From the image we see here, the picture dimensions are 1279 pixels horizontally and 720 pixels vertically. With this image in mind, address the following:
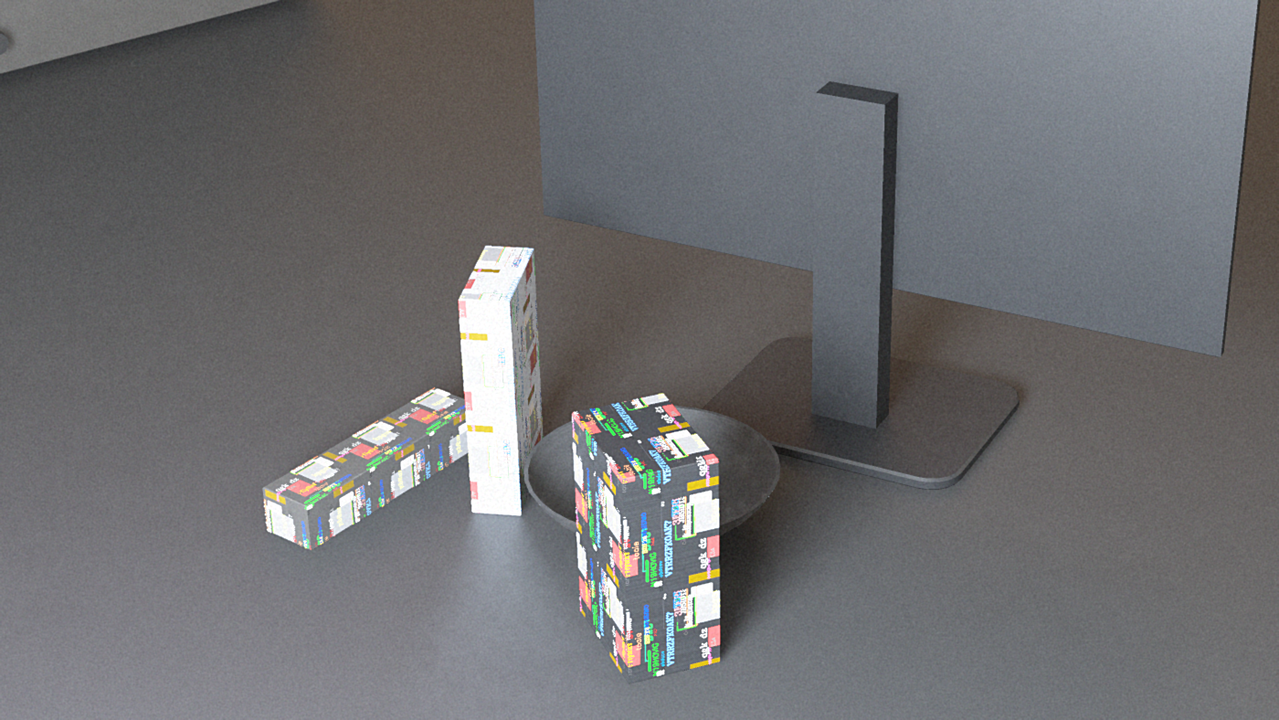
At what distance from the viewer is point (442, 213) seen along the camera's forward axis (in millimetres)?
2260

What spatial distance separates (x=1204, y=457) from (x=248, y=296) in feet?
2.739

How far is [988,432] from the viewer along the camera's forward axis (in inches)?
73.10

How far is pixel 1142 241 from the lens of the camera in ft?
5.629

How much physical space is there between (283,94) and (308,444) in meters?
0.744

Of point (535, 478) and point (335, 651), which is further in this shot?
point (535, 478)

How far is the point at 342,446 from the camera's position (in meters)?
1.805

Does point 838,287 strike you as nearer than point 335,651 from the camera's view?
No

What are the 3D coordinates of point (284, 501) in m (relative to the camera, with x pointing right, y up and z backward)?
(-0.257, -0.102, -1.745)

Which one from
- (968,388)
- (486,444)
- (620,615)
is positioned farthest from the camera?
(968,388)

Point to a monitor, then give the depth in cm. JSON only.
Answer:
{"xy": [912, 182], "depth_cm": 178.6}

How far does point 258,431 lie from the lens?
1904 mm

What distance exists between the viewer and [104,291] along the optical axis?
2.132 meters

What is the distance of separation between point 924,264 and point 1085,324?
0.130 m

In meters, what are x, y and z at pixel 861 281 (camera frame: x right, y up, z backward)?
(0.167, 0.059, -1.814)

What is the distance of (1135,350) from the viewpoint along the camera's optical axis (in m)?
1.990

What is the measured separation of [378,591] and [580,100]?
441 millimetres

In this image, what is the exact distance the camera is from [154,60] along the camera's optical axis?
8.626 feet
